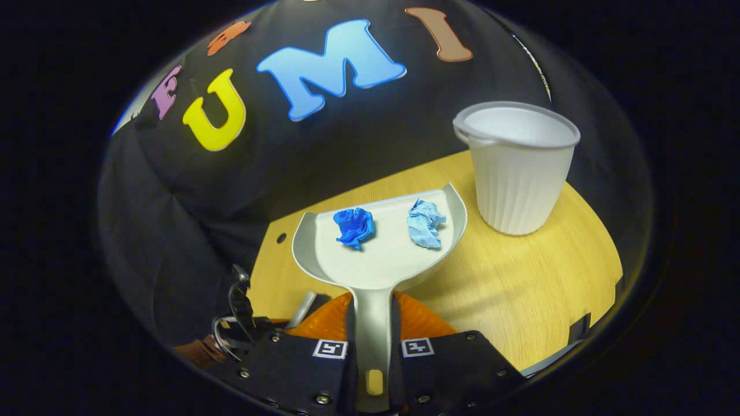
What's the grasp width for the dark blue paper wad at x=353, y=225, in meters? Maybe 0.04 meters.
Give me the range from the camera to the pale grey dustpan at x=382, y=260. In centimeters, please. Somewhere near 19 centimeters.
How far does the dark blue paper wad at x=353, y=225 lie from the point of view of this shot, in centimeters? Roughly 20 centimeters.
